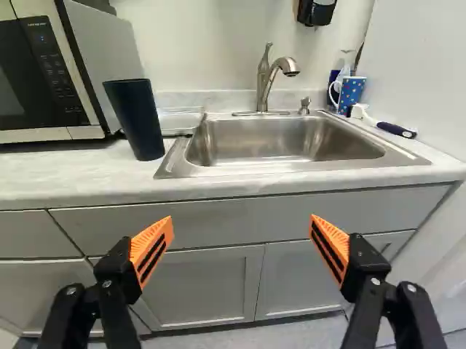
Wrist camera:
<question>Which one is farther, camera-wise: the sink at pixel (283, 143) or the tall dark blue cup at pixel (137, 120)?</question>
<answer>the sink</answer>
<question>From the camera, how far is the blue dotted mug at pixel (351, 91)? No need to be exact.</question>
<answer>about 690 millimeters</answer>
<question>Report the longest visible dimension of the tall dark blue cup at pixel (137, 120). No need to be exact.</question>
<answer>about 170 millimeters</answer>
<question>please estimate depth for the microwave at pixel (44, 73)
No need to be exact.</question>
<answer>about 363 millimeters</answer>
